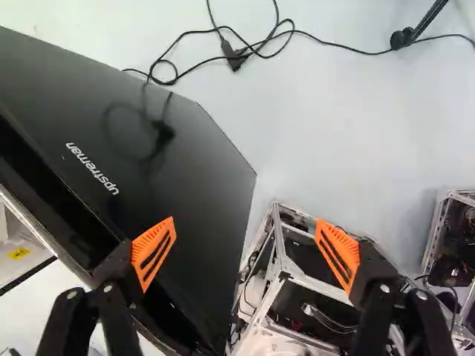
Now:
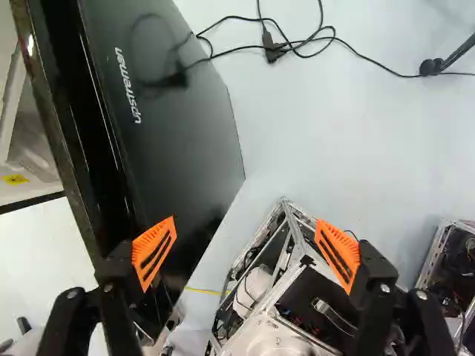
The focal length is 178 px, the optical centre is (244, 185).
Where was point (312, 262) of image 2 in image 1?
[289, 276]
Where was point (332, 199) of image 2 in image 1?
[324, 191]
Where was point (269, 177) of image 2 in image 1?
[257, 182]
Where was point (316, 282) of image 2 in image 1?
[299, 291]
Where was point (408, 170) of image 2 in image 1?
[396, 148]
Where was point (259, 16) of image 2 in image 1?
[214, 26]
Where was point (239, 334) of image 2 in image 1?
[241, 344]
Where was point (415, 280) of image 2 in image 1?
[422, 254]
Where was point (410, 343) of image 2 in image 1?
on the gripper
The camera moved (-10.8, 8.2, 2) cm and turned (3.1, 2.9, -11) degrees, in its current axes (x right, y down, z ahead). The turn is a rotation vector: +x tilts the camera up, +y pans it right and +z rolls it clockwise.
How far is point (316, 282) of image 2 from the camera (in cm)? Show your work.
In image 1: (299, 291)
Lens distortion: small
Corrected for the turn = (299, 291) rotated by (-3.1, -2.9, 11) degrees = (269, 311)
Shift in x = 269 − 316 = -47 px
Pixels from centre = 269 − 244 = 25 px
Depth = (focal length × move right − pixels from centre × move ahead) ÷ shift = (178 × (-10.8) − 25 × 2) ÷ (-47) = (-1922.4 − 50) ÷ (-47) = -1972.4 ÷ (-47) = 42.0 cm
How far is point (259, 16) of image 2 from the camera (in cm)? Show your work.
In image 1: (214, 26)
Lens distortion: small
Corrected for the turn = (214, 26) rotated by (-3.1, -2.9, 11) degrees = (235, 38)
Shift in x = 235 − 259 = -24 px
Pixels from centre = 235 − 244 = -9 px
Depth = (focal length × move right − pixels from centre × move ahead) ÷ shift = (178 × (-10.8) − (-9) × 2) ÷ (-24) = (-1922.4 − (-18)) ÷ (-24) = -1904.4 ÷ (-24) = 79.4 cm
